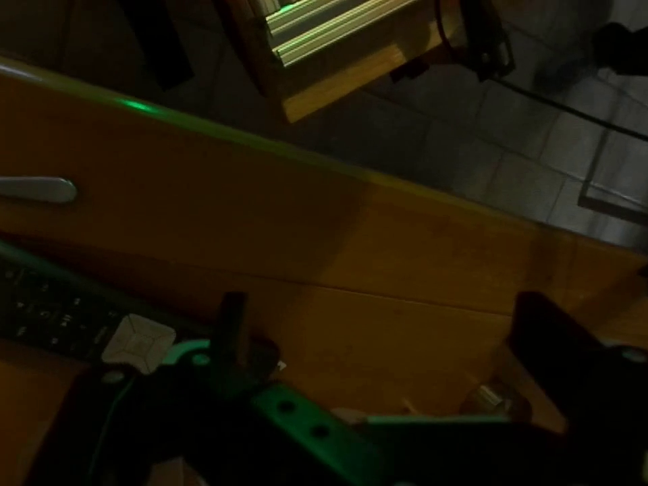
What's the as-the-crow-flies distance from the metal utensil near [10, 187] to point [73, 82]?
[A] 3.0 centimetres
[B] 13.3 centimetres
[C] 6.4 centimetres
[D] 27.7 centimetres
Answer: C
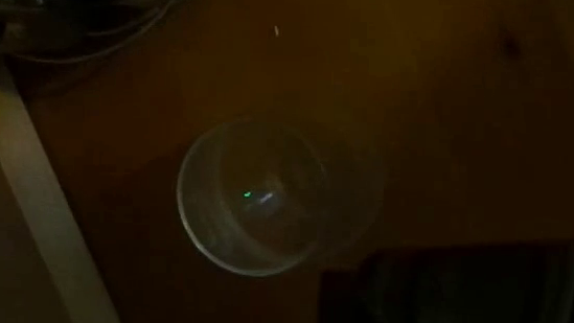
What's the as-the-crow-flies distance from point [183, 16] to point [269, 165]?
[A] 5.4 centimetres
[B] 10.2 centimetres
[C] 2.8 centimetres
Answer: B
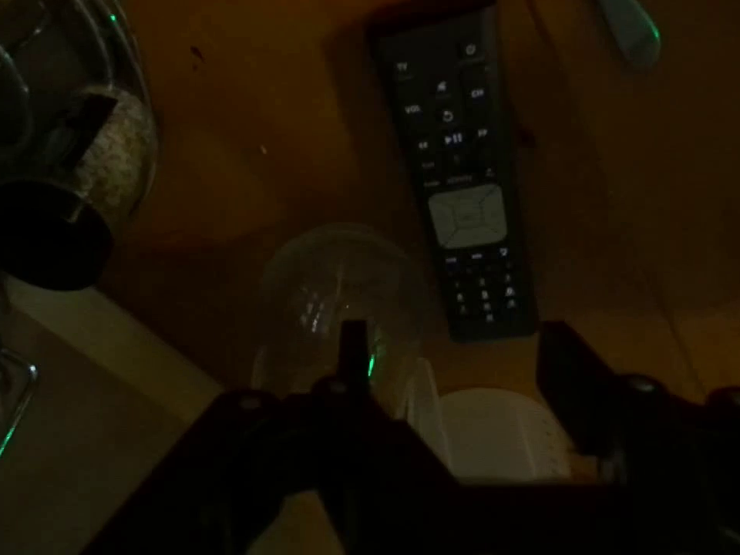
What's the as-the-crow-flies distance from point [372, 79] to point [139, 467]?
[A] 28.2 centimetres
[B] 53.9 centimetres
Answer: A
